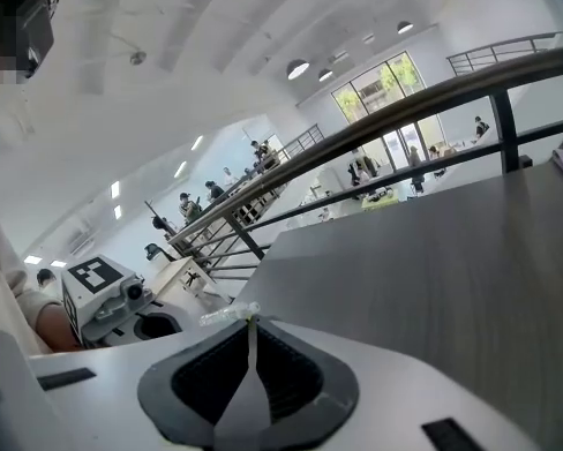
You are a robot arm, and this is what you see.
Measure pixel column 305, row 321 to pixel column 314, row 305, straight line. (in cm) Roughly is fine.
I get 5 cm.
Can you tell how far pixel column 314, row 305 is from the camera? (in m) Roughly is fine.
Roughly 0.41 m from the viewpoint.
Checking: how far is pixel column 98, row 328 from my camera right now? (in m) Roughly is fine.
It's roughly 0.10 m from the lens.
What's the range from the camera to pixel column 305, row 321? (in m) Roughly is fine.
About 0.38 m.
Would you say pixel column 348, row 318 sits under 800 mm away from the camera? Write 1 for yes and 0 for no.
1
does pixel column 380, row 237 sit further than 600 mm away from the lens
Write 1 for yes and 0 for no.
0
